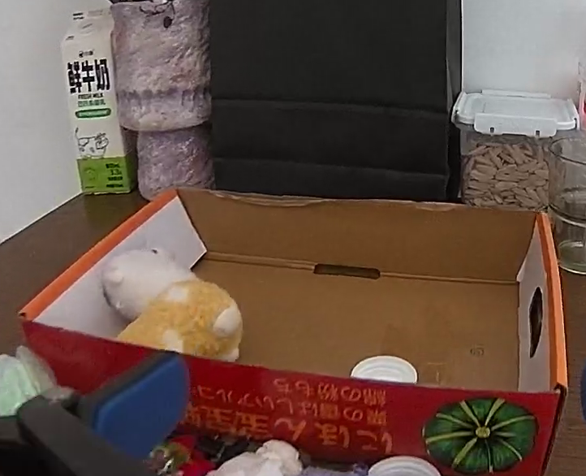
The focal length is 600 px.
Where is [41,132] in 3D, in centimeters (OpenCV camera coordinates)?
(-41.1, -16.3, 90.8)

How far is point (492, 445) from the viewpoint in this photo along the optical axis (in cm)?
29.1

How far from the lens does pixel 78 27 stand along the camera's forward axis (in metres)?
0.70

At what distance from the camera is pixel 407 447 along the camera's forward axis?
308 millimetres

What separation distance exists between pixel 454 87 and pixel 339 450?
390 millimetres

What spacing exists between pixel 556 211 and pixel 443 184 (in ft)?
0.39

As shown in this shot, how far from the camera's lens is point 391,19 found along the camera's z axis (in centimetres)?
53.1

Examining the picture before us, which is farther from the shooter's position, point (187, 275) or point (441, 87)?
point (441, 87)

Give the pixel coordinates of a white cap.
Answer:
[382,369]

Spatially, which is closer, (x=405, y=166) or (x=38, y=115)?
(x=405, y=166)

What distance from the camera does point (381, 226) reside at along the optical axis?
0.51m

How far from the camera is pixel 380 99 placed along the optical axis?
0.57 metres

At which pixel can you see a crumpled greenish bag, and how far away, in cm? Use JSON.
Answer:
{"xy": [9, 384], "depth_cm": 33.7}

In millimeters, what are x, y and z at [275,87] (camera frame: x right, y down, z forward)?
(-20, -153, 608)

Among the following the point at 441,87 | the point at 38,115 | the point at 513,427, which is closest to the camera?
the point at 513,427

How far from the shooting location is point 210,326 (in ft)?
1.28

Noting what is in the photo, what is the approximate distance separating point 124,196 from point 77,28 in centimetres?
22.3

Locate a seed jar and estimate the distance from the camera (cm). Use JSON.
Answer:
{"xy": [508, 149], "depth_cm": 54.1}

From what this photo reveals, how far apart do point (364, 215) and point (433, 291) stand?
0.09 metres

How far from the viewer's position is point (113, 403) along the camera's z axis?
0.341ft

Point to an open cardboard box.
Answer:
(540,279)
